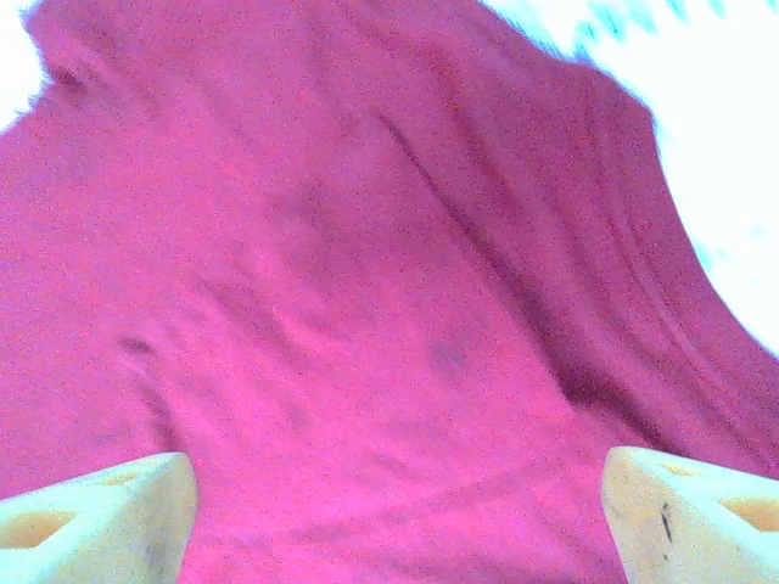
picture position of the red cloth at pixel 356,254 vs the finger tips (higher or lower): higher
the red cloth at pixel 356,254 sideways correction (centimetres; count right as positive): -2
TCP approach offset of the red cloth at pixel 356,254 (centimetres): 15
